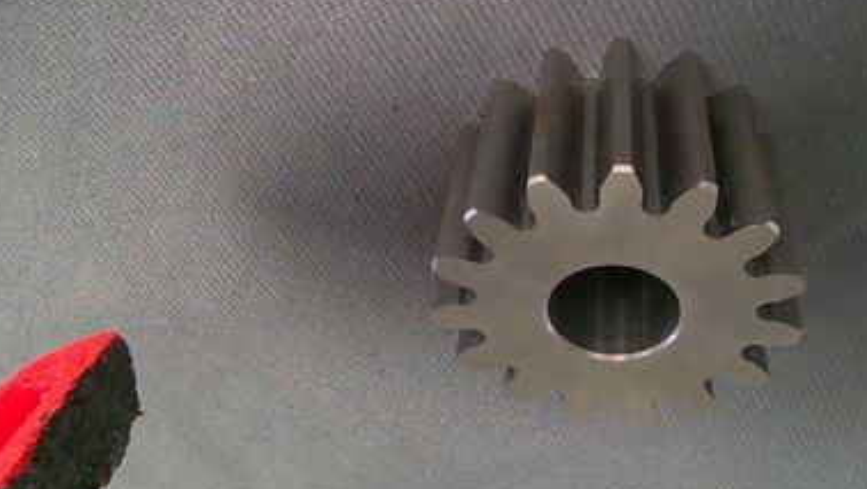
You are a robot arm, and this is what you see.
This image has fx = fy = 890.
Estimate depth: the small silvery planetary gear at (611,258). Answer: About 9.4 centimetres.
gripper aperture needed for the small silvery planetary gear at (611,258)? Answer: The small silvery planetary gear at (611,258): about 3.6 centimetres.
